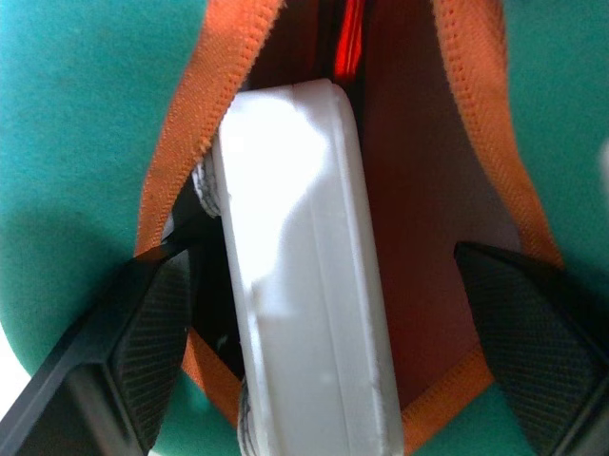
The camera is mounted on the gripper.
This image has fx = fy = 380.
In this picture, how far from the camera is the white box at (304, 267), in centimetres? Roughly 7.0 centimetres.
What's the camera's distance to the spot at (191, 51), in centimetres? The camera is 6.4 centimetres from the spot at (191, 51).
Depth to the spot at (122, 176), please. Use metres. Its depth is about 0.072 metres.
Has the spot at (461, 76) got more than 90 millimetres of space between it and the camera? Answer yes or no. no
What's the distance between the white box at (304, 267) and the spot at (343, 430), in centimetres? It comes to 3.3 centimetres.
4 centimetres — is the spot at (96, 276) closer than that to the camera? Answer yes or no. no
